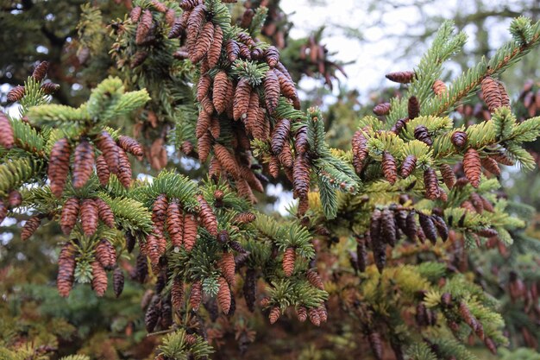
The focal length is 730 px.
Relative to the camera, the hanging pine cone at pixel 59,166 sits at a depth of sixty-three centimetres.
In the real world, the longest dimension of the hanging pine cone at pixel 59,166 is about five centimetres.
